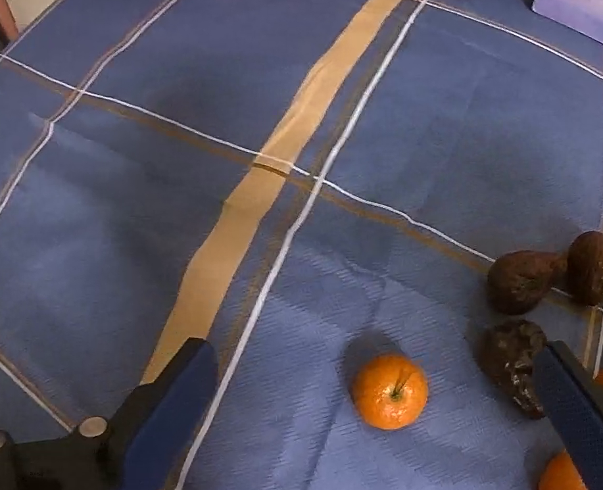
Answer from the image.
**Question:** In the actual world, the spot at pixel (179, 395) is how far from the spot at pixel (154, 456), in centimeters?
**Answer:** 2 centimeters

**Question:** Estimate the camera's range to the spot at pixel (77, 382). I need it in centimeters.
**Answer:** 20 centimeters

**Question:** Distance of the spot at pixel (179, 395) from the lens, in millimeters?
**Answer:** 91 millimeters

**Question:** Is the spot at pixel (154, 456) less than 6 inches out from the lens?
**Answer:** Yes

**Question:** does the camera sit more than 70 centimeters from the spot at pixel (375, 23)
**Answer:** No

